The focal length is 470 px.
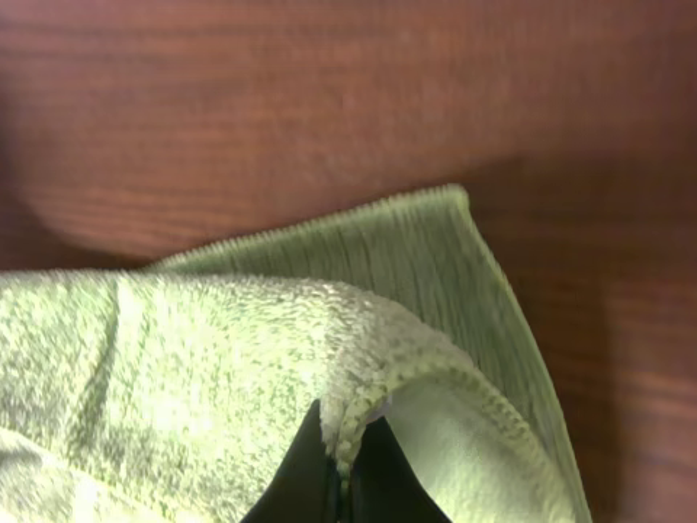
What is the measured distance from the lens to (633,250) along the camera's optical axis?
0.131 metres

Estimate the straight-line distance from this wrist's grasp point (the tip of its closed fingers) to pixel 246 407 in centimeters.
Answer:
5.5

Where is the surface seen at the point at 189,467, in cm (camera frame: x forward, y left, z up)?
(15.4, 5.3, -6.8)

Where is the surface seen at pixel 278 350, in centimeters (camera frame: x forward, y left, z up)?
(13.3, 2.0, -2.5)

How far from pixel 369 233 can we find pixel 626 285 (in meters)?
0.076

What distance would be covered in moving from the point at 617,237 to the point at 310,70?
11.5 centimetres

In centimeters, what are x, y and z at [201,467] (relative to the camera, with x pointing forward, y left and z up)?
(15.2, 4.8, -6.7)

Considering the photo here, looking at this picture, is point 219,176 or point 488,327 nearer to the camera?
point 488,327

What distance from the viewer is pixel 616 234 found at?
0.132 meters

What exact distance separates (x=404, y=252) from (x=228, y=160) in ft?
0.267

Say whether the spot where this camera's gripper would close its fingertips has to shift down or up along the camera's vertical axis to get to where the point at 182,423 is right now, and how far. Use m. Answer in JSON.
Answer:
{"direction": "down", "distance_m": 0.019}

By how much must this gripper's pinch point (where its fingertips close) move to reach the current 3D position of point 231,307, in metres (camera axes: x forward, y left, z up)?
(0.048, 0.033, 0.020)

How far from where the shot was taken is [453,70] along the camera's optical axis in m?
0.150

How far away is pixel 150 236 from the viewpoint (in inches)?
7.86

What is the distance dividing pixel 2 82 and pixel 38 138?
4.5 cm

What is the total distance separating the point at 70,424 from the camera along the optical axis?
0.168 metres

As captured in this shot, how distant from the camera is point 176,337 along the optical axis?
0.509 ft

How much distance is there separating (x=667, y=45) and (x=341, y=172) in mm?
100

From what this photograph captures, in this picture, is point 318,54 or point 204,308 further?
point 318,54

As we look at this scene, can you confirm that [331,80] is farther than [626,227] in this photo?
Yes

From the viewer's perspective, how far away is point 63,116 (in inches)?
8.75

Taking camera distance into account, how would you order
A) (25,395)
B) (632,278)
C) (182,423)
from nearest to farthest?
(632,278) → (182,423) → (25,395)

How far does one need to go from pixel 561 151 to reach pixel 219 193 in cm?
12.3

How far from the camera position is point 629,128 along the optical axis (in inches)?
5.17

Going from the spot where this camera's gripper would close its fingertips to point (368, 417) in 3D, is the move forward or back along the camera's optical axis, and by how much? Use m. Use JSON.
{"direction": "back", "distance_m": 0.017}

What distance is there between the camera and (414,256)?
0.149m

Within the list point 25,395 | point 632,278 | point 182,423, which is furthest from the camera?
point 25,395
